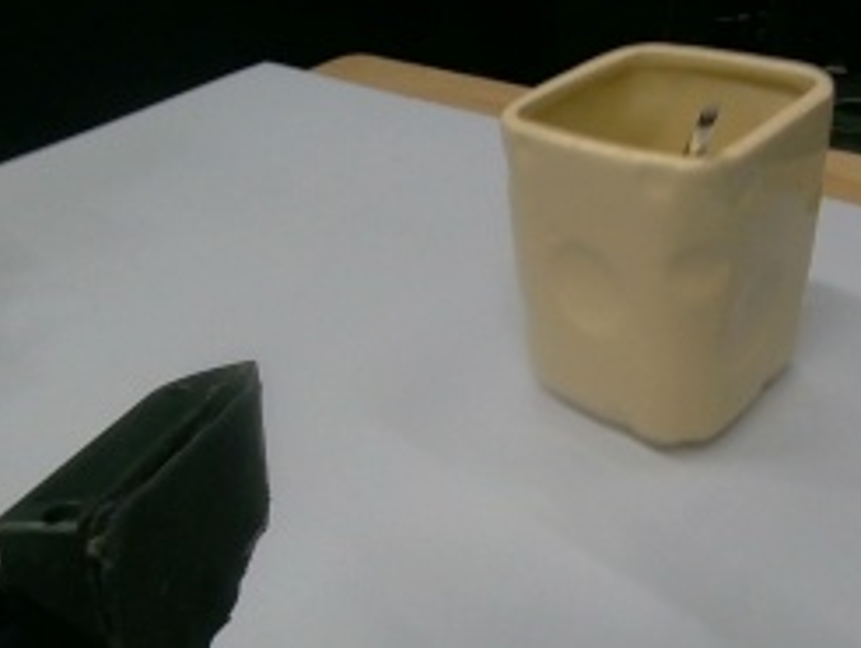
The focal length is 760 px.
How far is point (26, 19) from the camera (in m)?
0.757
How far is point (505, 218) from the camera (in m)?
0.412
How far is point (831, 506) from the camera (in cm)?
24.1
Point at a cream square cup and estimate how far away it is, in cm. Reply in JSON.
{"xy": [666, 243], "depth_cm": 21.0}
